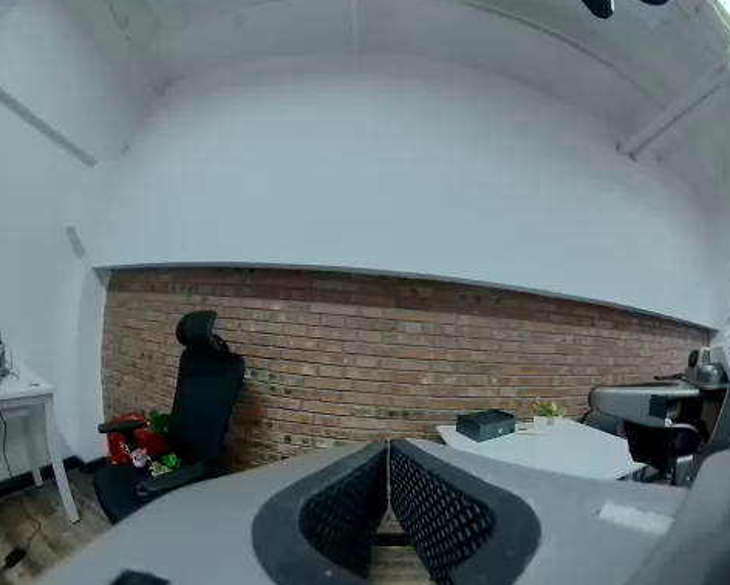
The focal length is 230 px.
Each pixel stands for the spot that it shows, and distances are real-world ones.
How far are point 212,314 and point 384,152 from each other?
1131mm

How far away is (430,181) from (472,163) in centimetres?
28.5

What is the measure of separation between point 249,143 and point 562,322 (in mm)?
2062

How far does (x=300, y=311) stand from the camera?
1.14 metres

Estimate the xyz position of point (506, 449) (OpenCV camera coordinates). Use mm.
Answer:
(517, 575, 655)

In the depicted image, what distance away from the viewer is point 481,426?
75.3cm

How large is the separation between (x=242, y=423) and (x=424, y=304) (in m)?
1.11

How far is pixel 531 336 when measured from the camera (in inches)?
41.25

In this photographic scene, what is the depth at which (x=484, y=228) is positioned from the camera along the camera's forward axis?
1.03m

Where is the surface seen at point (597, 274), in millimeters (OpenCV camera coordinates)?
(1290, -143, 960)

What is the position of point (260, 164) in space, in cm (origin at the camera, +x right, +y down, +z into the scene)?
(-56.7, -69.5, 117.6)

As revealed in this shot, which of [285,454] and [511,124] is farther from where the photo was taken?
[511,124]

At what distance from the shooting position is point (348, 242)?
1.05 meters

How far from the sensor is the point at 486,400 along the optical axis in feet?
3.25

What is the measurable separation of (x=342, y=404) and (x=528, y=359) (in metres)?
0.98

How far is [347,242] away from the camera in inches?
41.30

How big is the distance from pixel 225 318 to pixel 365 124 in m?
1.28

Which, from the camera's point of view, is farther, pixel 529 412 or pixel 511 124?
pixel 511 124

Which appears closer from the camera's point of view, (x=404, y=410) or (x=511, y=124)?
(x=404, y=410)

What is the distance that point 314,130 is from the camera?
1.20m

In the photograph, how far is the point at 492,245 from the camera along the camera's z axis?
1.01 m
